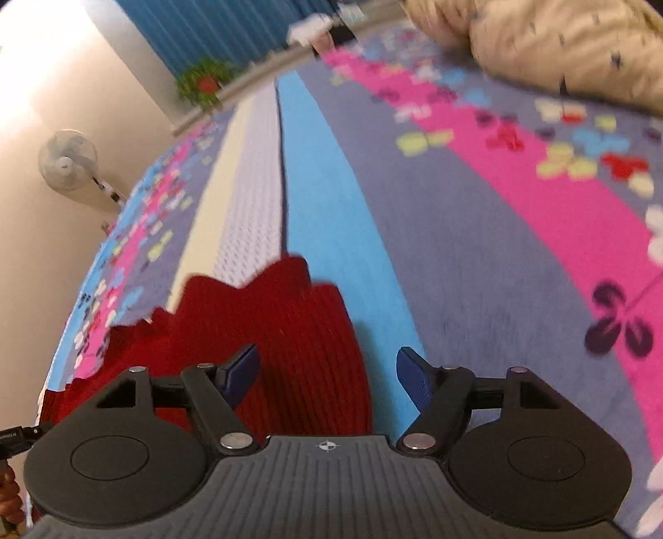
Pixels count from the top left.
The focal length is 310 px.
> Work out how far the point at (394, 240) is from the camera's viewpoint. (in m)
0.276
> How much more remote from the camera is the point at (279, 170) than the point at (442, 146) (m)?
0.152
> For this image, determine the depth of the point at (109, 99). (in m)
1.362
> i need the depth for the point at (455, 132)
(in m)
0.351
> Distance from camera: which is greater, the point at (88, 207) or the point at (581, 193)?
point at (88, 207)
